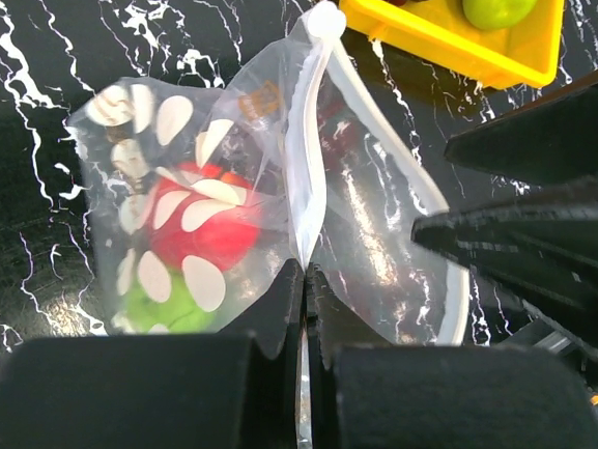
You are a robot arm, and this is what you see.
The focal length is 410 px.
### Who is nearer to the camera, pixel 520,327 or pixel 484,130?
pixel 484,130

### Which one's further back, pixel 32,285 or pixel 216,65?
pixel 216,65

### Compare the depth of pixel 230,336 and pixel 7,22. Which is farther?
pixel 7,22

